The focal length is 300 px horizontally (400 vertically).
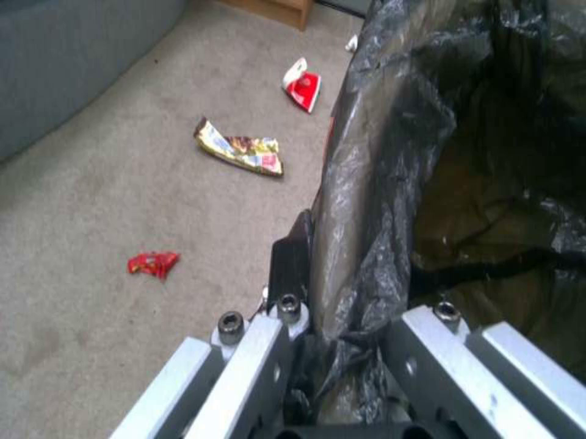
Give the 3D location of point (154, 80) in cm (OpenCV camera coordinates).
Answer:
(-34.5, -27.6, 75.1)

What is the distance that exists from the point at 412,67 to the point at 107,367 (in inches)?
16.67

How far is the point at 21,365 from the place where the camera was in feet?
1.187

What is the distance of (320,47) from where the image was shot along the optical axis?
105.9cm

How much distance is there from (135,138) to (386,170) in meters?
0.631

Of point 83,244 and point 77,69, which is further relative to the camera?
point 77,69

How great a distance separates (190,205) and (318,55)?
678mm

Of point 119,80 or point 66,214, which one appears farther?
point 119,80

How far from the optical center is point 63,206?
0.490 metres

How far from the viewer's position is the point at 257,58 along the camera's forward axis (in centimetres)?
92.7

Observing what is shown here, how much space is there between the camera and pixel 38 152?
0.544 m

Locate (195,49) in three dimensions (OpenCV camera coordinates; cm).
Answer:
(-28.3, -39.2, 87.9)

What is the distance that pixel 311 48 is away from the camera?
1.038 meters

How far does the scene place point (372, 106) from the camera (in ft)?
0.375

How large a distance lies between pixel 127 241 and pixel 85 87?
330 mm

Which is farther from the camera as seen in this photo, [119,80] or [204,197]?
[119,80]

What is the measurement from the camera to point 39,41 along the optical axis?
511mm
